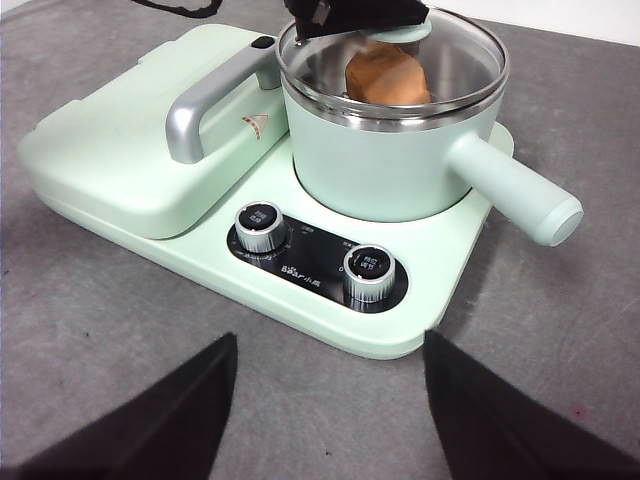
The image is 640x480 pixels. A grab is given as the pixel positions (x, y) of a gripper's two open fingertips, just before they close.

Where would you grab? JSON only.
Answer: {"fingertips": [[243, 201], [281, 269]]}

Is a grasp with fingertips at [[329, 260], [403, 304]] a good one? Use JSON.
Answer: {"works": true}

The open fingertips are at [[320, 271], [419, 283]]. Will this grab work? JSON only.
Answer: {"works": true}

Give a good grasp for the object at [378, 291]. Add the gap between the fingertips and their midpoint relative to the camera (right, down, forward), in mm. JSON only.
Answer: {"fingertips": [[327, 274], [411, 281]], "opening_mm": 54, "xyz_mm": [27, 26, 292]}

